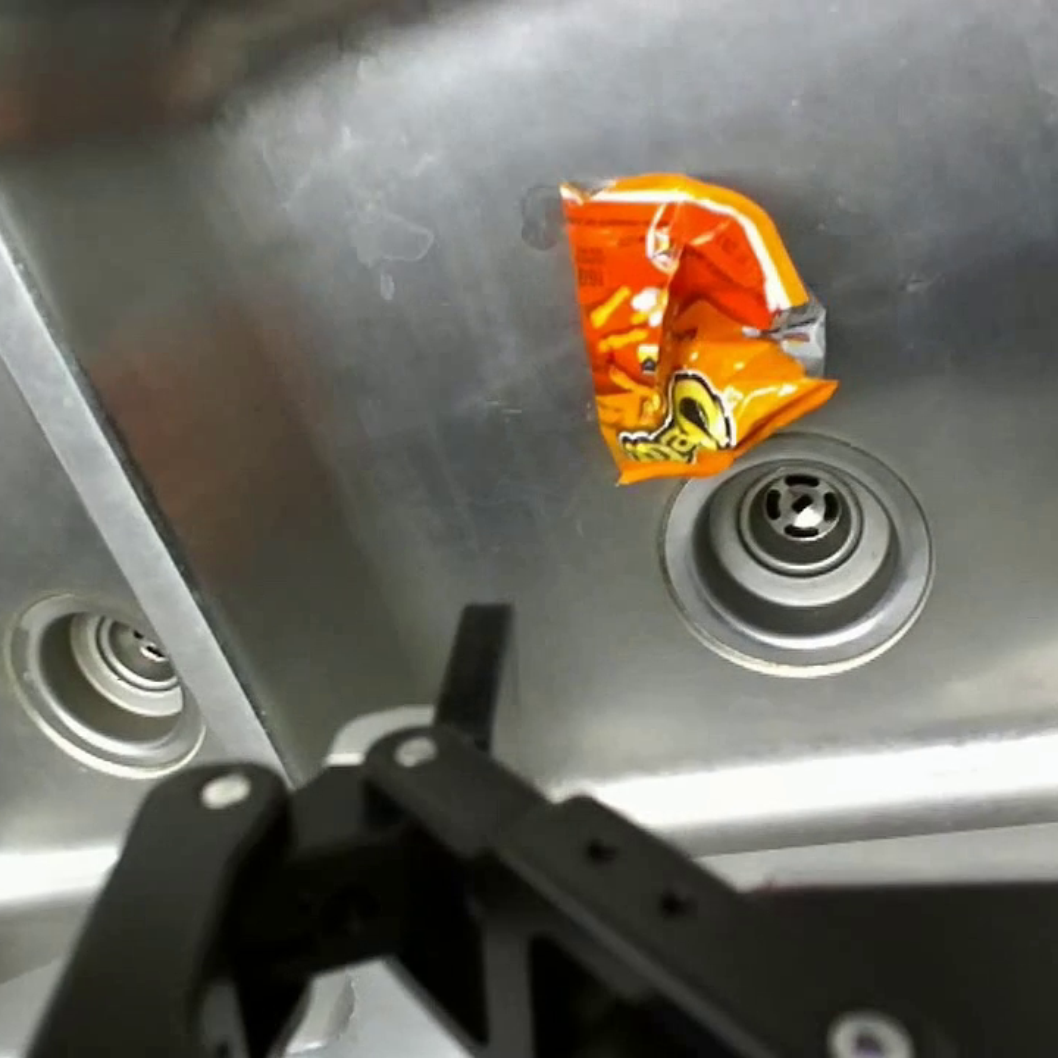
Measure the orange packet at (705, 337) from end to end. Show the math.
Physical span ≈ 10.3 cm
Endpoints: (679, 175), (727, 467)
Span in the image = √((727 - 679)² + (467 - 175)²) = 296 px
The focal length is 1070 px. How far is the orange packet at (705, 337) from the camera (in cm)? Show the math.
Depth = focal length × physical span / span in the image = 1070 × 10.3 / 296 = 37.2 cm
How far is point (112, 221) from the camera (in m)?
0.363
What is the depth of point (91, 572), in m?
0.549
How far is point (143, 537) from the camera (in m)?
0.363
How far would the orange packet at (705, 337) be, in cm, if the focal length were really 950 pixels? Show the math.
Depth = focal length × physical span / span in the image = 950 × 10.3 / 296 = 33.1 cm
